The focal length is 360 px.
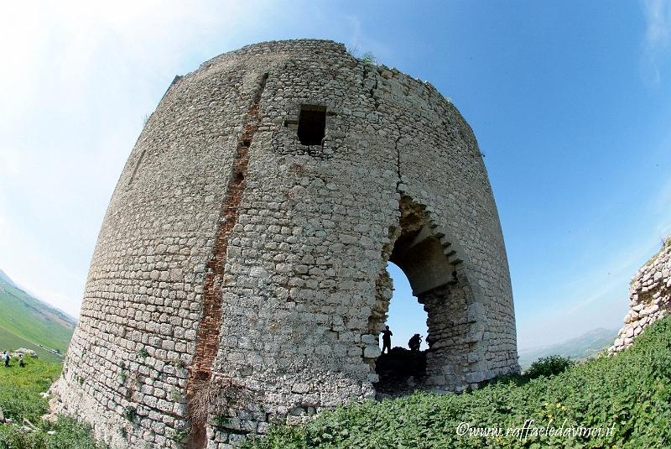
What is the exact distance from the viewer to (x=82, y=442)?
5.67 meters

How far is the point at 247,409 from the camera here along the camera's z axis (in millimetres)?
5164

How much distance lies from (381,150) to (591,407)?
4.95m

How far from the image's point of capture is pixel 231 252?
5891 mm

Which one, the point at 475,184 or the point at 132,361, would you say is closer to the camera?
the point at 132,361

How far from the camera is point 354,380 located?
5434 millimetres

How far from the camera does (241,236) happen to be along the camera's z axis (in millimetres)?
5973

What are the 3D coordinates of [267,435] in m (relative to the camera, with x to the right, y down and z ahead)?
(-0.93, 2.92, 5.00)

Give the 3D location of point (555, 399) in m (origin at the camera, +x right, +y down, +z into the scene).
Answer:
(2.57, 2.04, 4.23)

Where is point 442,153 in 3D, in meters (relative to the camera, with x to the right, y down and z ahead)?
(2.34, -1.56, 7.93)

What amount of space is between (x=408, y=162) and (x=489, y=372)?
14.1ft

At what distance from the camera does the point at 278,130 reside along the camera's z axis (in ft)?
22.4

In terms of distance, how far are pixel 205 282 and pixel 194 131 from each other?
11.1ft

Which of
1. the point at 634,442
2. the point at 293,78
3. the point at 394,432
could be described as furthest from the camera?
the point at 293,78

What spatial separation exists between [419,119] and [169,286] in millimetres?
5944

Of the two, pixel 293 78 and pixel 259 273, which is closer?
pixel 259 273

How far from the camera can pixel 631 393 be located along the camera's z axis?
373cm

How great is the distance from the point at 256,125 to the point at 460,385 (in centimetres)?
620

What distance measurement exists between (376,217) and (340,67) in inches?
135

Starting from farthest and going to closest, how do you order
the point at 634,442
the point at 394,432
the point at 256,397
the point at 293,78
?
the point at 293,78 → the point at 256,397 → the point at 394,432 → the point at 634,442

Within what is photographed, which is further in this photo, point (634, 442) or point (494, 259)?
point (494, 259)

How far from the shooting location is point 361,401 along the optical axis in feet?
17.5

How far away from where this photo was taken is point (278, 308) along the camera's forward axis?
5621 millimetres
